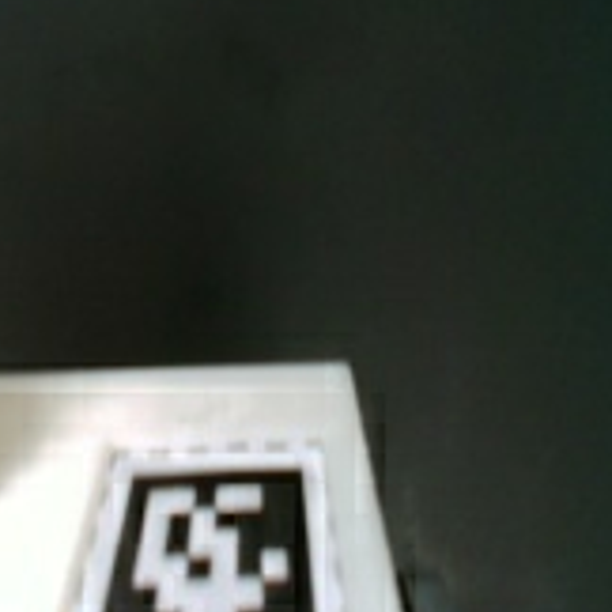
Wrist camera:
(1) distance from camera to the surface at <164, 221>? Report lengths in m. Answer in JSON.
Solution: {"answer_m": 0.131}
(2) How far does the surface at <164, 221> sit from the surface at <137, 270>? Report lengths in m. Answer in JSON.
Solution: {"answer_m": 0.009}
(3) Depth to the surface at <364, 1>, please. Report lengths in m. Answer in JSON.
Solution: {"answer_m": 0.125}
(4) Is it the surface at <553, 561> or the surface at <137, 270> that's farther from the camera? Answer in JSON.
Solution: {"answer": "surface at <553, 561>"}
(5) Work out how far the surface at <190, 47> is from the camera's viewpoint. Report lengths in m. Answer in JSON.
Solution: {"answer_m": 0.124}
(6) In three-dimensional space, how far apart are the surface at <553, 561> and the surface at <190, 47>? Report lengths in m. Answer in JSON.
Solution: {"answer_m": 0.114}
